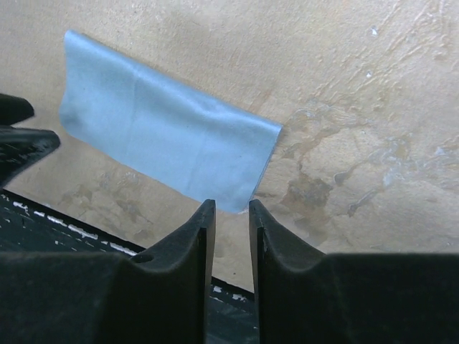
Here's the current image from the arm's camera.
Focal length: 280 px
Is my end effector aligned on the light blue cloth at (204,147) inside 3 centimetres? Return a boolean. true
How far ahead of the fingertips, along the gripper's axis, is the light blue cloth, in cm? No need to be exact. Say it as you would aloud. four centimetres
